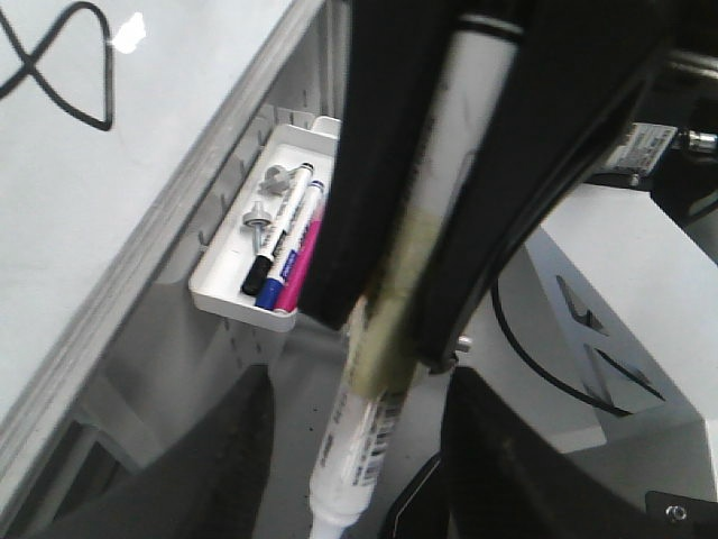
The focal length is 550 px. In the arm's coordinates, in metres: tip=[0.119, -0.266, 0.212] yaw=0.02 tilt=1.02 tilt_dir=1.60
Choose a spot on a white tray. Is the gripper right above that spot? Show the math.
White tray: pixel (220, 272)
Spot straight below the gripper: (357, 404)
Error right in the image ≈ -0.108 m
Error up in the image ≈ 0.211 m
Image right, in the arm's axes = (cos(yaw), sin(yaw)) = (cos(0.02), sin(0.02)) = (1.000, 0.020)
Image up, in the arm's axes = (-sin(yaw), cos(yaw)) = (-0.020, 1.000)
Move = error right × image right + error up × image up = -0.108 × (1.000, 0.020) + 0.211 × (-0.020, 1.000) = (-0.112, 0.209) m
New position = tip + move = (0.119, -0.266) + (-0.112, 0.209) = (0.007, -0.057) m
Length of the move = √((-0.112)² + 0.209²) = 0.237 m
Lined up (within 0.02 m)? 0.237 ≥ 0.02, so no
